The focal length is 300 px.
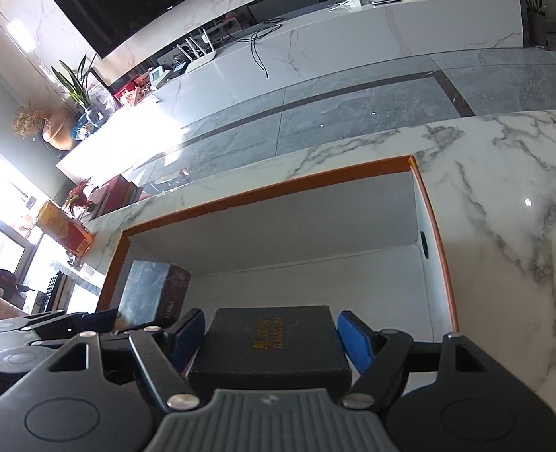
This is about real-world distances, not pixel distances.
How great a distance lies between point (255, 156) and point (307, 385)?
119.2cm

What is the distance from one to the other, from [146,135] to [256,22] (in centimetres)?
101.9

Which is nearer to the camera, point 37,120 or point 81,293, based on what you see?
point 81,293

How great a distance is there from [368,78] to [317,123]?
38.7cm

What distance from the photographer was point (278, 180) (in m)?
0.420

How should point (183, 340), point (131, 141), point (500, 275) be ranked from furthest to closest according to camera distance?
point (131, 141) > point (500, 275) > point (183, 340)

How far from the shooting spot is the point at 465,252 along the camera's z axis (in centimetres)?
24.9

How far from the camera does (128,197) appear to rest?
992 millimetres

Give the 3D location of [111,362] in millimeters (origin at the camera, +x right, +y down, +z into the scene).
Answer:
(-50, 40, 72)

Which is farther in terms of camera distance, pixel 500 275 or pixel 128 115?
pixel 128 115

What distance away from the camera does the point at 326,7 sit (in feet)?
4.317

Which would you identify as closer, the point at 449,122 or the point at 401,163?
the point at 401,163

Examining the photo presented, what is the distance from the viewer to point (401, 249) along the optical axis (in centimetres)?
27.6

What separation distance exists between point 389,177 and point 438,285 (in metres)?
0.086

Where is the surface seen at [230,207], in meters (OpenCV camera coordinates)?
(-0.040, -0.016, 0.253)

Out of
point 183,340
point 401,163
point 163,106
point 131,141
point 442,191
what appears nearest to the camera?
point 183,340

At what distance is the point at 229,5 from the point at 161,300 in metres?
1.728

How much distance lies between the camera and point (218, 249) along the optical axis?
309 millimetres

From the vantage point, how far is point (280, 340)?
0.114m

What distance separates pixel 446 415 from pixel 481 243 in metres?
0.259

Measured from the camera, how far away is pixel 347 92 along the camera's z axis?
1.238m

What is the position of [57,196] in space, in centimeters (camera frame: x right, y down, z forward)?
(-204.6, -31.1, 222.3)

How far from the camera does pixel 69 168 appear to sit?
204.2 centimetres
